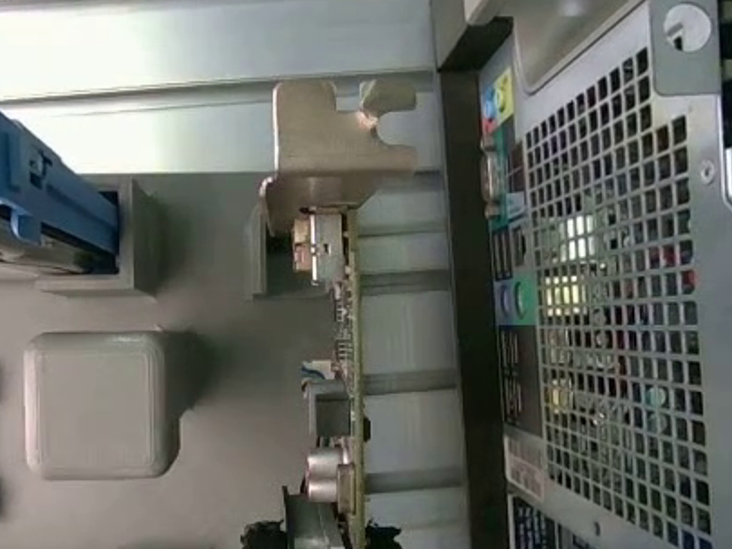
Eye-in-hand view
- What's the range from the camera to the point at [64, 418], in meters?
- about 0.130 meters
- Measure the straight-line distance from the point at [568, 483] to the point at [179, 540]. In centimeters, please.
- about 14.7 centimeters
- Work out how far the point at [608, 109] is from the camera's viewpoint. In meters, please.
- about 0.184 meters
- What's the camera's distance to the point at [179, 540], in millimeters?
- about 264 millimeters
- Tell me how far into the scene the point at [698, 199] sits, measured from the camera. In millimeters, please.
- about 149 millimeters
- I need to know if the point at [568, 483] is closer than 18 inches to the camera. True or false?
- true
